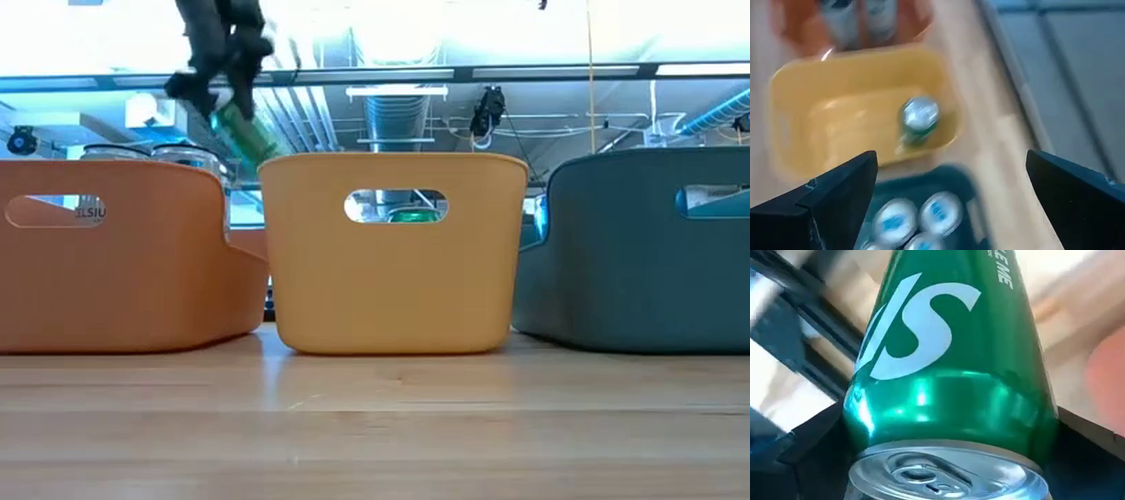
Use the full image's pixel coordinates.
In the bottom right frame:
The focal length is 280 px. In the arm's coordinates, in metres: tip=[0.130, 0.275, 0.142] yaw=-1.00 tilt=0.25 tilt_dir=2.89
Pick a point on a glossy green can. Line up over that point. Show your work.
Glossy green can: at (952, 339)
Spot straight below the gripper: (944, 409)
Offset right in the picture: about 0.002 m
Offset up in the picture: about 0.039 m
Picture right, in the arm's axes = (cos(yaw), sin(yaw)) = (cos(-1.00), sin(-1.00)) = (0.540, -0.841)
Picture up, in the arm's axes = (-sin(yaw), cos(yaw)) = (0.841, 0.540)
Move = offset right * picture right + offset up * picture up = 0.002 * (0.540, -0.841) + 0.039 * (0.841, 0.540) = (0.034, 0.019) m
New position = tip + move = (0.130, 0.275) + (0.034, 0.019) = (0.164, 0.294) m
Length of the move = sqrt(0.034^2 + 0.019^2) = 0.039 m
Lined up already (within 0.02 m)? 0.039 >= 0.02, so no
